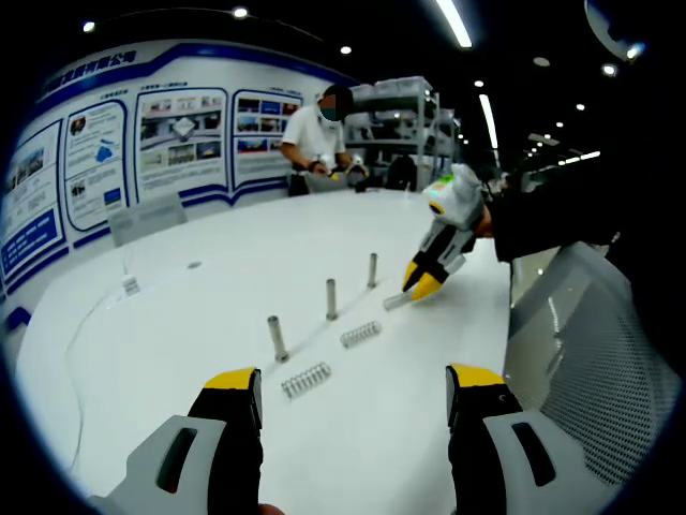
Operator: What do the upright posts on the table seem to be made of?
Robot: They seem to be made of metal.
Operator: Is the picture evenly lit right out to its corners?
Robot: No, the tabletop is very bright while the corners and the ceiling are dark.
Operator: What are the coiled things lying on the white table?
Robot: They are small coil springs.
Operator: I'm wondering how far the surface at x=379, y=152 is from the person at x=318, y=133.
Robot: Roughly 1800 millimetres.
